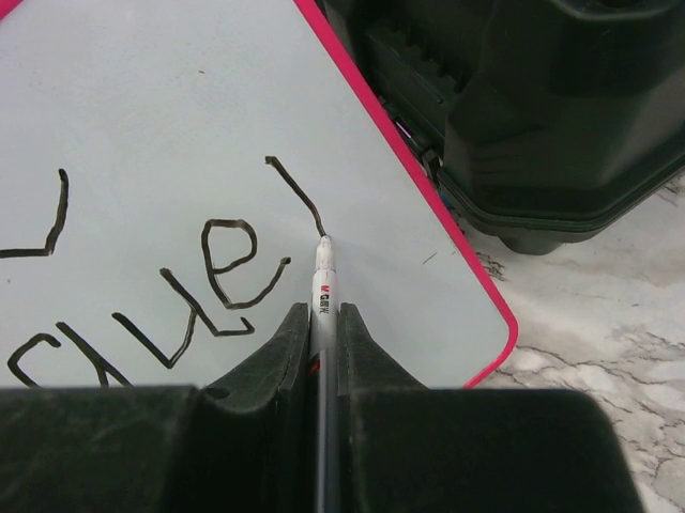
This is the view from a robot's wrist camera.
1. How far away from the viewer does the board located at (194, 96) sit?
14.3cm.
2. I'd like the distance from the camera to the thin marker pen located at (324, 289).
I'd say 15.2cm.
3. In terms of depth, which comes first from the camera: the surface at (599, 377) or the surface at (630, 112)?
The surface at (630, 112) is nearer the lens.
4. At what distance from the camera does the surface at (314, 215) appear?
It's about 17.6cm away.
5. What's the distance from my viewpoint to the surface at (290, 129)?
Roughly 15.7cm.
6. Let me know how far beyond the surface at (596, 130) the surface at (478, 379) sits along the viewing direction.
By about 11.2cm.
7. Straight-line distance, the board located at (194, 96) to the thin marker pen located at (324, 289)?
The distance is about 8.0cm.
